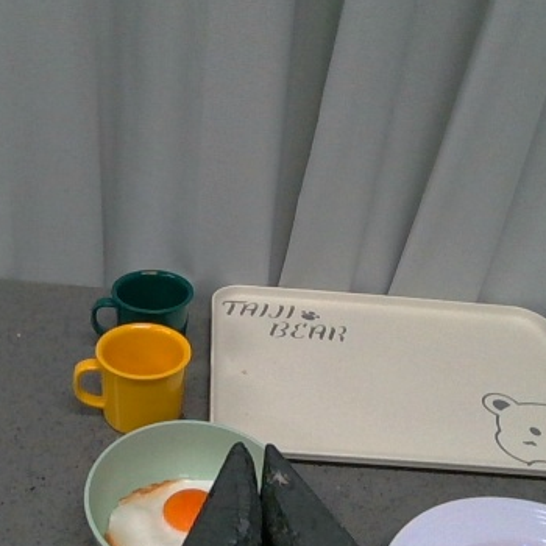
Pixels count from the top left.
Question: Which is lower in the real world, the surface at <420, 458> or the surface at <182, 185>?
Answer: The surface at <420, 458> is lower.

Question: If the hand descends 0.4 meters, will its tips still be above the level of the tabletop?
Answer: Nope

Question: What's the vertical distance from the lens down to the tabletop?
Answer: The camera is at 0.343 meters.

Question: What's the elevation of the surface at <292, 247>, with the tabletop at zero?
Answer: It's 0.075 meters up.

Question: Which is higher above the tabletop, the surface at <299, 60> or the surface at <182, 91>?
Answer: It's the surface at <299, 60>.

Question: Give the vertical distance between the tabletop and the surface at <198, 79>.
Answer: It's 0.236 meters up.

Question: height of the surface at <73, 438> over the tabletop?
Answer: It's 0.000 meters up.

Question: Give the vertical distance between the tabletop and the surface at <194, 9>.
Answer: Its height is 0.295 meters.

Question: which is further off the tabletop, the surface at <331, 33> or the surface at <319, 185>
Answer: The surface at <331, 33> is higher.

